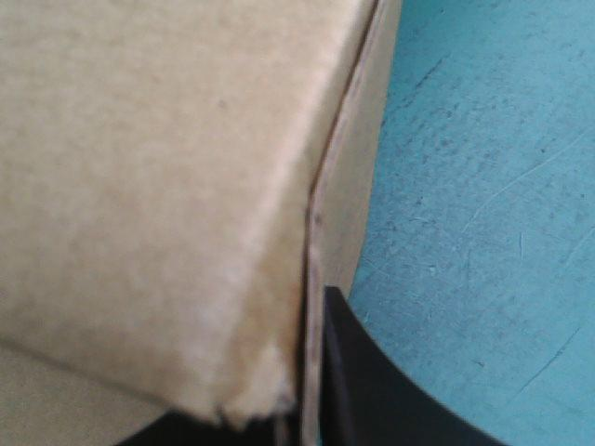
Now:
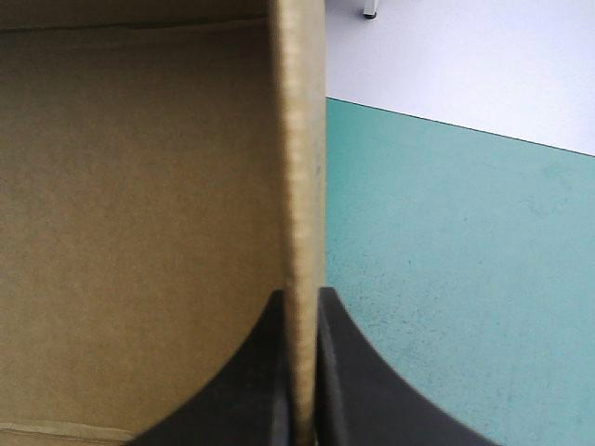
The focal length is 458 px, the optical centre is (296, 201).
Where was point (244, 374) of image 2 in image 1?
on the gripper
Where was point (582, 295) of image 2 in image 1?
out of view
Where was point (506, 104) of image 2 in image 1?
out of view
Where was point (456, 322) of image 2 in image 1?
out of view
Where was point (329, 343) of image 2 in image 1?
on the gripper
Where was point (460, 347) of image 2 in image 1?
out of view
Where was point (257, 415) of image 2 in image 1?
on the gripper
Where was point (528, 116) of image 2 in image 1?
out of view
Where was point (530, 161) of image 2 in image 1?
out of view
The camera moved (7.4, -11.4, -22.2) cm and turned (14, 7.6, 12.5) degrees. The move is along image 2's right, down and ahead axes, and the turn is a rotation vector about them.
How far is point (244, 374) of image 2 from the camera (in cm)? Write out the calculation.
Same point in image 1: it moves with the camera, so can't triangulate
Estimated depth ≈ 7.9 cm
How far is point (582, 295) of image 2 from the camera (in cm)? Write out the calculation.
Same point in image 1: out of view, so can't triangulate
Estimated depth ≈ 48.7 cm
